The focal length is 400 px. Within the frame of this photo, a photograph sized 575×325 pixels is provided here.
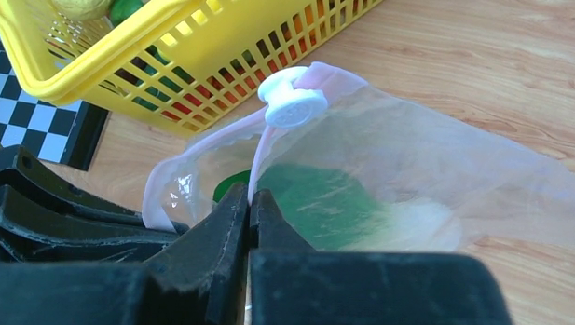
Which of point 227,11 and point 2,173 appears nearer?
point 2,173

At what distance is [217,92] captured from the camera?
17.03 inches

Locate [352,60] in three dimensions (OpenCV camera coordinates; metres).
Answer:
(0.080, -0.126, 0.491)

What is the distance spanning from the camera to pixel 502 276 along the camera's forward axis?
403mm

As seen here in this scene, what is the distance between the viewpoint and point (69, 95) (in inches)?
11.04

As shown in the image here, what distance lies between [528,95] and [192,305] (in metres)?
0.487

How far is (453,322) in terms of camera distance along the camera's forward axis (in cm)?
3.2

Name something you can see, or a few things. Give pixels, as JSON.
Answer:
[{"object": "white slider", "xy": [293, 101]}]

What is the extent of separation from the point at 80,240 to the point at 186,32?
0.605ft

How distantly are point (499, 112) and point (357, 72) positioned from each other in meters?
0.162

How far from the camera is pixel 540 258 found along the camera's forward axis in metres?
0.401

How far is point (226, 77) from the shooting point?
0.427 m

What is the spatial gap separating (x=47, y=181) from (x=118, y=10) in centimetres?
25.4

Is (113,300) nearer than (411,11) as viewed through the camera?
Yes

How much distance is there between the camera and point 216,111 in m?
0.468

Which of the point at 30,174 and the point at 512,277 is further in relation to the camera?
the point at 512,277

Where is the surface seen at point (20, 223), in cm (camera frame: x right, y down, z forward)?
(-12.7, 2.9, 18.5)

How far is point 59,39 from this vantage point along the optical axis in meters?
0.364
